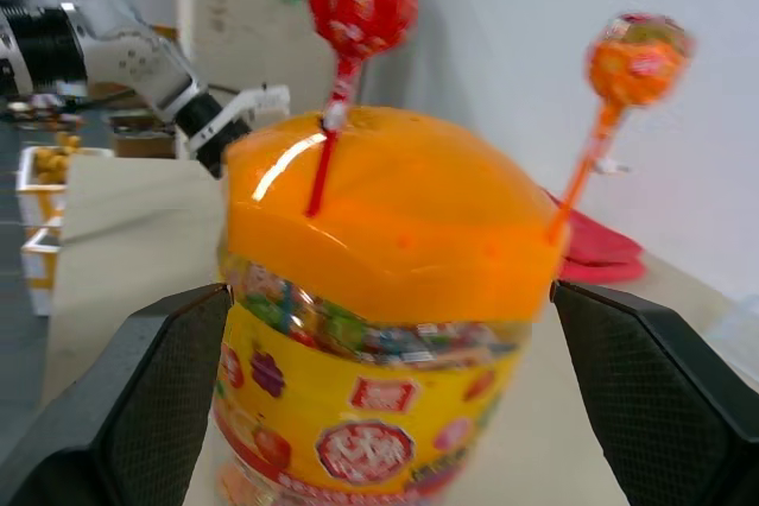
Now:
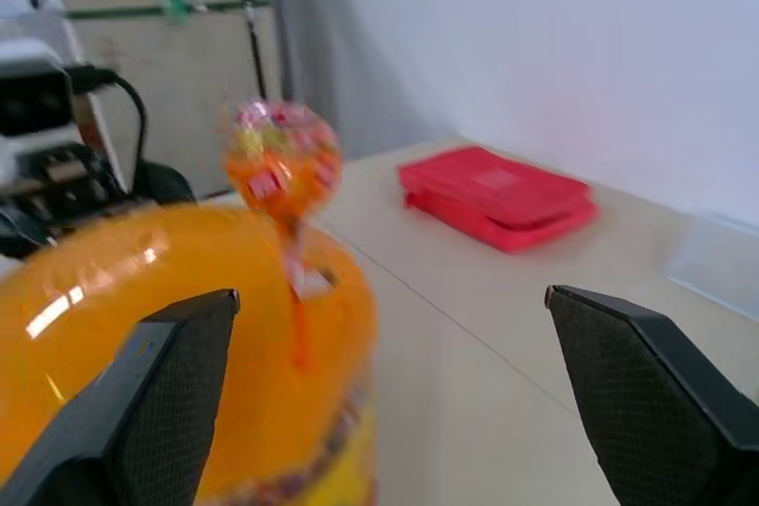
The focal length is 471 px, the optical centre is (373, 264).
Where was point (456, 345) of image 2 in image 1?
hidden
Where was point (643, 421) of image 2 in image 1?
on the gripper
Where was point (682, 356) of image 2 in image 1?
on the gripper
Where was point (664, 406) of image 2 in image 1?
on the gripper
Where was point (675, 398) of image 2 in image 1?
on the gripper
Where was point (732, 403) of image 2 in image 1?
on the gripper
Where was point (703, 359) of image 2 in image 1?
on the gripper
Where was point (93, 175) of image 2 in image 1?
moved
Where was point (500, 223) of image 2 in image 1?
hidden
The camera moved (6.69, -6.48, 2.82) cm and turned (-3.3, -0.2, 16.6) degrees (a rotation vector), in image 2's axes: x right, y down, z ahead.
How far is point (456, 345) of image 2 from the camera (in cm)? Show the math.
Same point in image 1: hidden, so can't triangulate
Depth ≈ 40.4 cm
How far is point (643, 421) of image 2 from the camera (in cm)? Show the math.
Same point in image 1: it moves with the camera, so can't triangulate
Depth ≈ 6.9 cm
